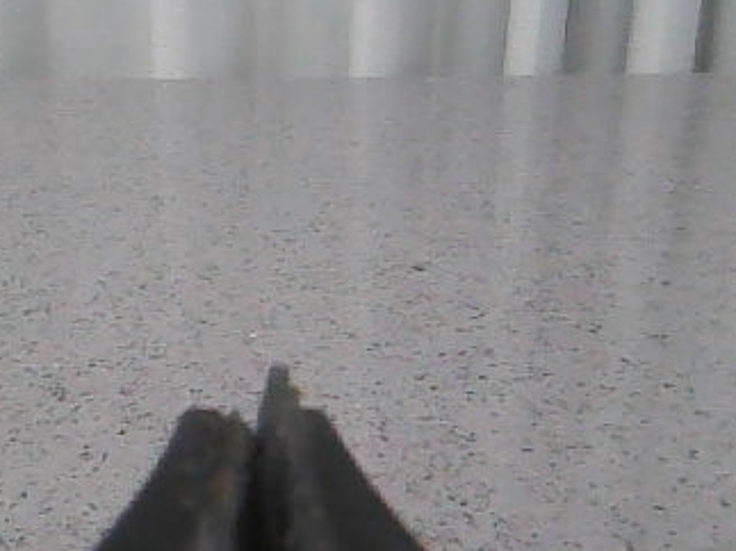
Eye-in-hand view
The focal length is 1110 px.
Give me the difference in range between pixel 486,7 and pixel 142,347, the first being farther.
(A) 0.399 m (B) 0.277 m
Answer: (A) 0.399 m
Give me the range from the camera to pixel 611,340.
(A) 0.765 m (B) 0.381 m
Answer: (B) 0.381 m
Can you tell if pixel 352,240 is more than 1.1 m away from the camera?
(A) No (B) Yes
Answer: (A) No
Find the distance between pixel 48,511 and the camera.
(A) 0.525 m (B) 0.144 m (C) 0.275 m
Answer: (C) 0.275 m
Pixel 90,228 and pixel 142,347: distance?
(A) 0.119 m (B) 0.076 m
Answer: (A) 0.119 m
Less than 1 m from the camera: is that where pixel 3,208 is?
(A) No (B) Yes
Answer: (B) Yes
What is the Euclidean distance between pixel 352,240 and pixel 486,7?
(A) 0.497 m (B) 0.354 m
Answer: (B) 0.354 m
